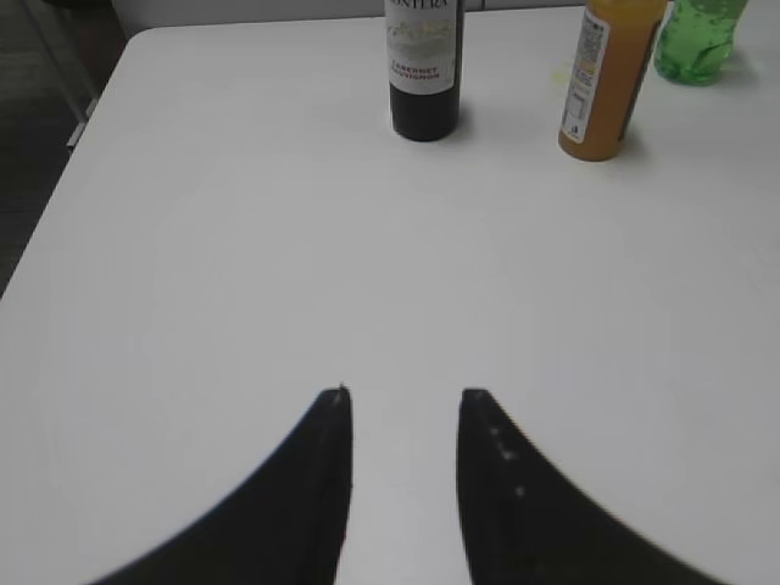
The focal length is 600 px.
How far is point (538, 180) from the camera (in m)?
0.48
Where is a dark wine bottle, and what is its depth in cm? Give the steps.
Position in the image: (423, 27)
Edge pixels: (389, 70), (460, 70)
Size in pixels = 460 − 389 = 71 px
Real size ≈ 5.6 cm
Distance from the camera = focal length × real size / size in pixels = 600 × 5.6 / 71 = 47.3 cm
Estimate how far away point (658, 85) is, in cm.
54.9
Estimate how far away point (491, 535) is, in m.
0.09
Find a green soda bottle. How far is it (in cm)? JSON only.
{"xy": [697, 37], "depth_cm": 51.2}
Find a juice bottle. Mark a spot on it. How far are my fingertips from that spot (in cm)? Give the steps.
Where the fingertips would meet: pixel (404, 436), depth ≈ 12.0 cm
Juice bottle: pixel (618, 27), depth ≈ 40.8 cm
Ahead = object depth − fingertip depth = 40.8 − 12.0 = 28.8 cm
Right of the fingertips ≈ 15.0 cm
Down from the fingertips ≈ -20.0 cm
Distance = √(ahead² + right² + down²) = √(28.8² + 15.0² + (-20.0)²) = 38.1 cm
